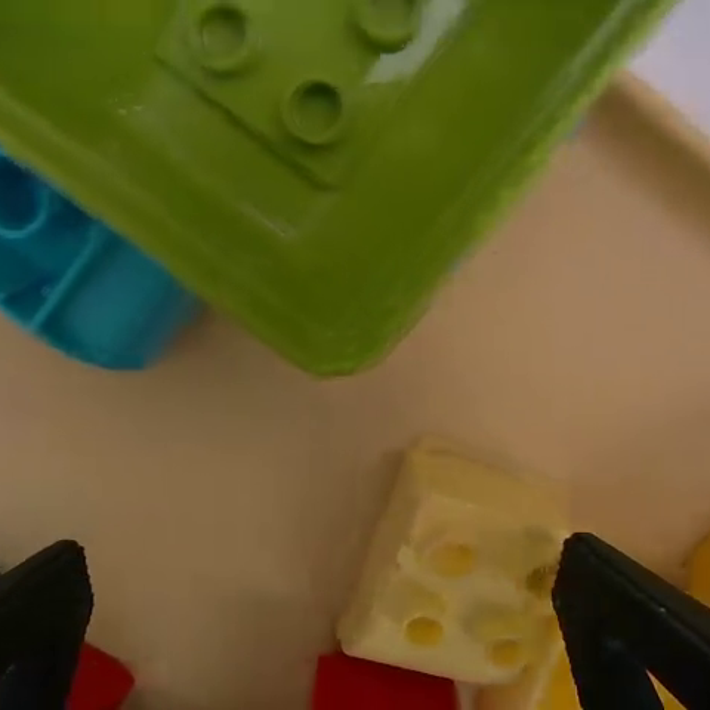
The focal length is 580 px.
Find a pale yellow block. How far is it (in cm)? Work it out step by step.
Position in the image: (451, 598)
Endpoints: (433, 673), (510, 475)
Apparent size = √((510 - 433)² + (673 - 475)²) = 212 px
True size ≈ 4.4 cm
Distance = focal length × true size / apparent size = 580 × 4.4 / 212 = 12.0 cm
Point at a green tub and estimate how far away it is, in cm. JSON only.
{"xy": [306, 156], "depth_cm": 8.4}
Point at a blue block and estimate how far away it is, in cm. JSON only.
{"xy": [51, 265], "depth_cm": 9.6}
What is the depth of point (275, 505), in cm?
13.1
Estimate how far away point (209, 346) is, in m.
0.120
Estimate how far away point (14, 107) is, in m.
0.069
